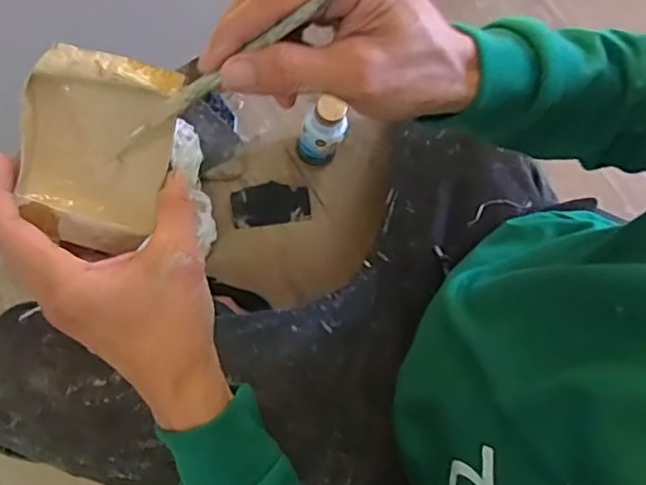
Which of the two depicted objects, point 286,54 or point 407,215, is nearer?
point 286,54

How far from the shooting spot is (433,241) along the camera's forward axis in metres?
0.639

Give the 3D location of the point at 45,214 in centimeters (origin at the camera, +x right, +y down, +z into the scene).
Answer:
(-14.2, -1.5, 28.9)

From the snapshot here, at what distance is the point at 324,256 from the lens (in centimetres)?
91.4

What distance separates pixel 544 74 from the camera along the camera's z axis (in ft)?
1.059

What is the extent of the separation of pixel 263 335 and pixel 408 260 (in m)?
0.188

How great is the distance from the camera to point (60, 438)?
397 mm

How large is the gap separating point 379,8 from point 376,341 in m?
0.347

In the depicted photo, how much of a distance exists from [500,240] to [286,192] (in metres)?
0.379

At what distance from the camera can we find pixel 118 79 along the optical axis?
307mm

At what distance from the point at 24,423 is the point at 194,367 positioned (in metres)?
0.176

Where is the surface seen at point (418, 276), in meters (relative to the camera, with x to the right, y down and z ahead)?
(0.092, 0.034, 0.608)

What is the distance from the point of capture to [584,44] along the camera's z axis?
35.4cm

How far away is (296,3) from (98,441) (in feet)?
1.045

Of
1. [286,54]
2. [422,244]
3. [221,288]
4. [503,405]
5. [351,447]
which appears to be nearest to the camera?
[286,54]

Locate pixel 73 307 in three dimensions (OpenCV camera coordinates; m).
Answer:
(-0.118, 0.030, 0.268)

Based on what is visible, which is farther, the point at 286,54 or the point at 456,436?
the point at 456,436

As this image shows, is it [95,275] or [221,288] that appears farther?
[221,288]

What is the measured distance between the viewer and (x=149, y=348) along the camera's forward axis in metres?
0.284

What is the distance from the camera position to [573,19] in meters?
1.062

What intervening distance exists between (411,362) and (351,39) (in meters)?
0.309

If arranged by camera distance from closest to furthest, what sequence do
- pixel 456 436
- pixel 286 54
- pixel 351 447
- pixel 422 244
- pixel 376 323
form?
pixel 286 54 < pixel 456 436 < pixel 351 447 < pixel 376 323 < pixel 422 244

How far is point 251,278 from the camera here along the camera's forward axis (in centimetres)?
88.2
